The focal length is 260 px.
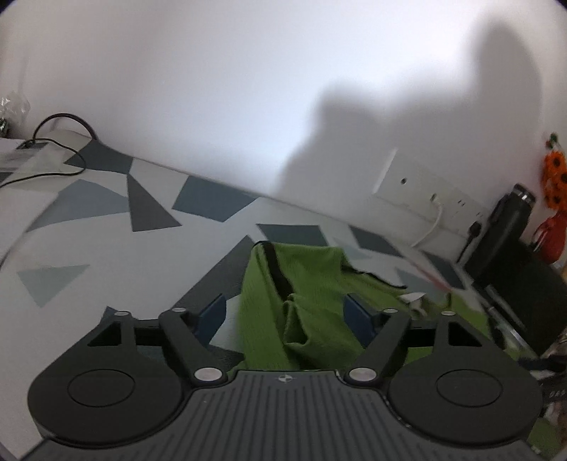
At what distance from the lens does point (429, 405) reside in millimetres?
44

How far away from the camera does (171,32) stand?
26.8 centimetres

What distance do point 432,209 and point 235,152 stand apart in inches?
15.14

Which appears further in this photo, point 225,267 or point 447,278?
point 447,278

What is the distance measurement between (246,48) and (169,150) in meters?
0.190

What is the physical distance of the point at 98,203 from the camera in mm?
227

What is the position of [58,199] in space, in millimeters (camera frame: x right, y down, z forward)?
(-240, -38, 202)

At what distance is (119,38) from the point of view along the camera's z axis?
252 mm

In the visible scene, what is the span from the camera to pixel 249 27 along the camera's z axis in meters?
0.283

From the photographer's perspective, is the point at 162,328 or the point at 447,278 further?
the point at 447,278

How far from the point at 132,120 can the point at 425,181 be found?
510 mm

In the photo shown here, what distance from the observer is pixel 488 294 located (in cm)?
44.9

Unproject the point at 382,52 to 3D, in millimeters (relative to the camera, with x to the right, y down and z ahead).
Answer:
(153, -283, 316)

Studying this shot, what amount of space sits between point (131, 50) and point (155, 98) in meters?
0.095

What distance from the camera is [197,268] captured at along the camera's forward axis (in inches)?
8.45

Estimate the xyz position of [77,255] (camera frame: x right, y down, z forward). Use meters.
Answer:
(-0.164, 0.016, 0.162)

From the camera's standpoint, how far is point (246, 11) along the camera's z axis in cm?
26.9

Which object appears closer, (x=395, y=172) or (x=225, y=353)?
(x=225, y=353)

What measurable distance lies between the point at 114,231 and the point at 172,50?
0.271 m

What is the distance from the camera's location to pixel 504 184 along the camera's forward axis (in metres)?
0.458

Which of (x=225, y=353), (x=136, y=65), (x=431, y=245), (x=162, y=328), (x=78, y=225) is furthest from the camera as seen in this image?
(x=431, y=245)

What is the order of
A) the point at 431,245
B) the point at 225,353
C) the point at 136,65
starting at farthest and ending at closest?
the point at 431,245 > the point at 136,65 > the point at 225,353

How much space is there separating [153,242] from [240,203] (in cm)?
15.7
